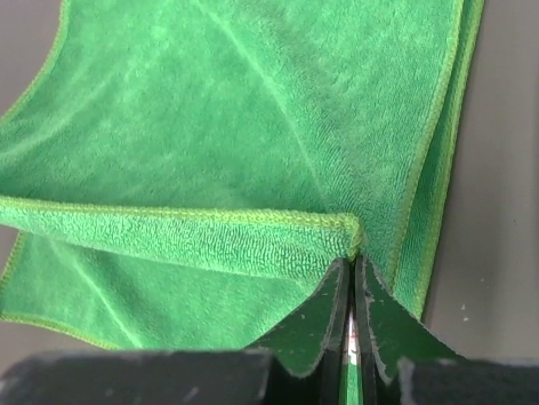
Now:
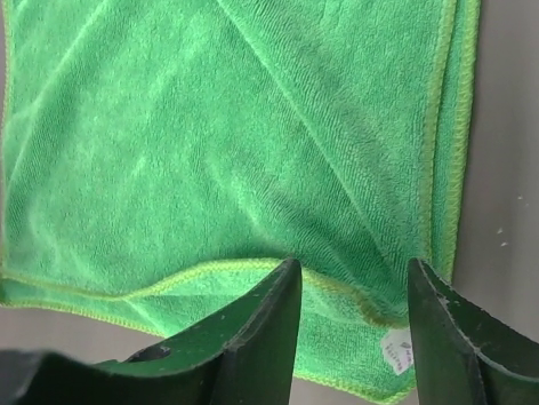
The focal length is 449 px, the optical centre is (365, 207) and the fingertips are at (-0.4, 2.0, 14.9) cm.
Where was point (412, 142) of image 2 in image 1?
[395, 187]
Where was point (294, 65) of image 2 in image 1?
[302, 105]
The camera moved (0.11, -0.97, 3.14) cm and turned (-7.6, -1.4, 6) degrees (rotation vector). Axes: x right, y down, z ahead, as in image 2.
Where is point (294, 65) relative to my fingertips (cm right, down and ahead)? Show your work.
In image 1: (302, 105)
Lens distortion: too large to triangulate
Estimated depth ~ 19.7 cm
Right of the camera = (x - centre x) * depth / focal length = (294 - 365) * 19.7 / 449 = -3.1 cm
Down from the camera = (y - centre y) * depth / focal length = (65 - 207) * 19.7 / 449 = -6.2 cm
Offset = (right, down, depth) - fingertips = (-3.1, -6.2, 19.7) - (-0.4, 2.0, 14.9) = (-2.7, -8.2, 4.8) cm
Would the fingertips close on that exact spot? no
